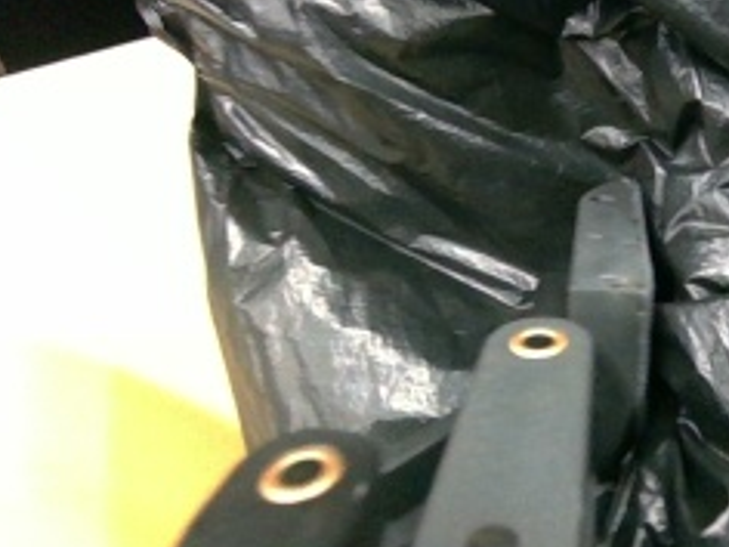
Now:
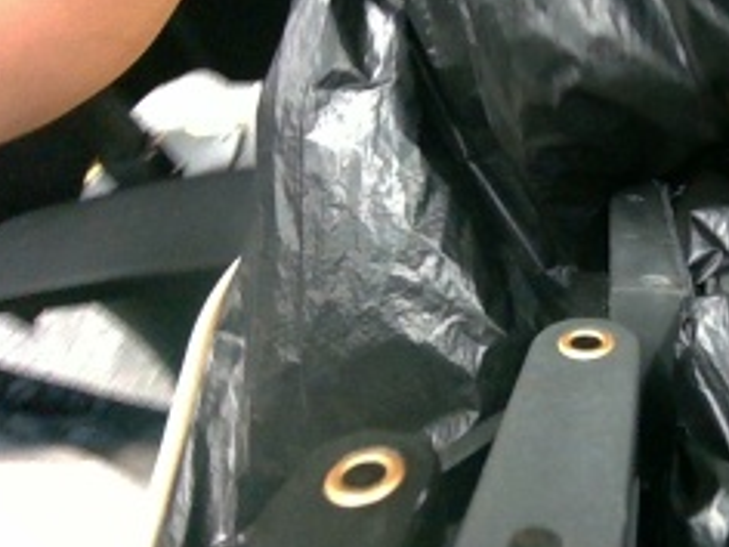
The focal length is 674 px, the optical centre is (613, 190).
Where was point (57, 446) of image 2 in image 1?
out of view
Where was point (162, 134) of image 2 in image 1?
out of view
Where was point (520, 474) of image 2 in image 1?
on the gripper
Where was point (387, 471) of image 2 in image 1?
on the gripper
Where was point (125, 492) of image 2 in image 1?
out of view
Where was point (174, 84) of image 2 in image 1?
out of view
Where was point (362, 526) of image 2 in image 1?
on the gripper
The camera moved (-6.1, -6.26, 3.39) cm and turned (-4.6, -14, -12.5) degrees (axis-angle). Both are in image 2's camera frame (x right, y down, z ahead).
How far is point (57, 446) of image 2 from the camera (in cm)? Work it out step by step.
In image 1: out of view, so can't triangulate
Estimated depth ≈ 38.8 cm
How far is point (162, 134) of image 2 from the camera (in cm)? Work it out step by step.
In image 1: out of view, so can't triangulate
Estimated depth ≈ 138.4 cm
